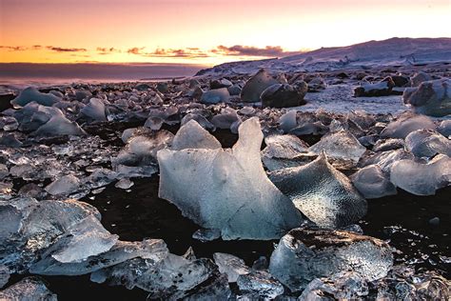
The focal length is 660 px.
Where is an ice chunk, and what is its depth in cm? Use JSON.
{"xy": [227, 188], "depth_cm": 249.2}
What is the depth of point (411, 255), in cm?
229.9
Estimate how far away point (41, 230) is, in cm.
239.6
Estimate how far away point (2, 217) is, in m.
2.376
